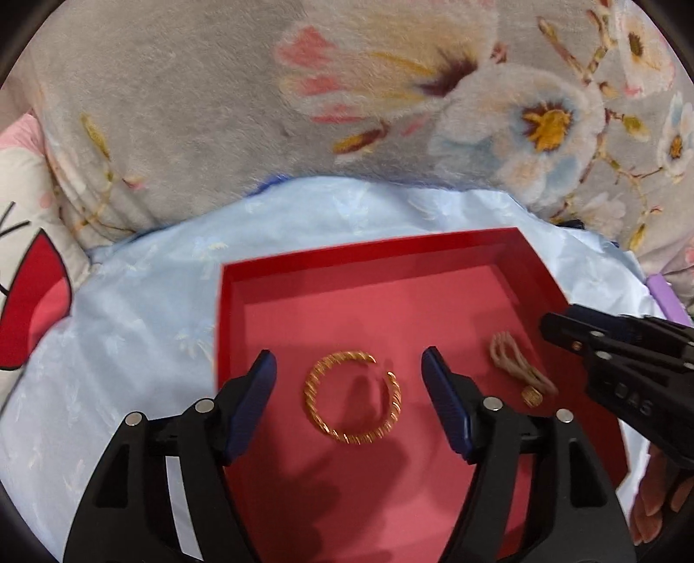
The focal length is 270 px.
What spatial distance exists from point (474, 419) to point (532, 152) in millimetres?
274

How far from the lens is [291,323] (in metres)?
0.189

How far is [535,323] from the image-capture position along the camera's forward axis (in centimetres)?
18.7

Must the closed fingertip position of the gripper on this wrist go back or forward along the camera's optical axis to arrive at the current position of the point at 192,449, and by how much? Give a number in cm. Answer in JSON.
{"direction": "back", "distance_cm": 7.7}

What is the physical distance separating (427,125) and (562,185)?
0.674ft

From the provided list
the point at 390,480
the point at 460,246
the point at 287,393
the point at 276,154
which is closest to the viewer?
the point at 390,480

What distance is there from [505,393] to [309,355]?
0.482 ft

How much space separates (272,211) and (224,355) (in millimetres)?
160

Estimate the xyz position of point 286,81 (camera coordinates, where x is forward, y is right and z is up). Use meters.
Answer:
(0.168, -0.049, 0.162)

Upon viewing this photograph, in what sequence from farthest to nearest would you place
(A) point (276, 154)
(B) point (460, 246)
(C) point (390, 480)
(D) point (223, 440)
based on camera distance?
(A) point (276, 154) → (B) point (460, 246) → (C) point (390, 480) → (D) point (223, 440)

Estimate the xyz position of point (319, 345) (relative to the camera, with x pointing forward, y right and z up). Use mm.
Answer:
(180, -19, -45)

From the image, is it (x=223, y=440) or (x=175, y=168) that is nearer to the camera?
(x=223, y=440)

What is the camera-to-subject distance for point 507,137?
0.660 ft

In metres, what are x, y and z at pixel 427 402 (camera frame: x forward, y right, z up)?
(0.157, 0.053, -0.080)

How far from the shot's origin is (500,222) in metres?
0.235

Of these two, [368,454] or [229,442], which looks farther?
[368,454]

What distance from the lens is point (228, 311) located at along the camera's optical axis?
0.155 m

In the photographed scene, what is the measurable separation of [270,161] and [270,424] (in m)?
0.230

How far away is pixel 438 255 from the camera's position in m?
0.203

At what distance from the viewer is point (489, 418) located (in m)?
0.067

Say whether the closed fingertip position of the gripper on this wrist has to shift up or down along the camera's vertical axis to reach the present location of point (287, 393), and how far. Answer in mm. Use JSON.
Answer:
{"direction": "down", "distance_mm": 38}

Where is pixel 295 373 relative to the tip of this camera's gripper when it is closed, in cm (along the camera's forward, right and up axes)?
(3.7, -3.4, -2.6)

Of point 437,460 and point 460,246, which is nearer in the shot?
point 437,460

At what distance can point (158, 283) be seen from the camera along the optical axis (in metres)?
0.214

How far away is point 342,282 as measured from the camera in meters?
0.201

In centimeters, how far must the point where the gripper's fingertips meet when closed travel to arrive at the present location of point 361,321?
6.4

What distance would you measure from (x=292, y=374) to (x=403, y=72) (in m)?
0.242
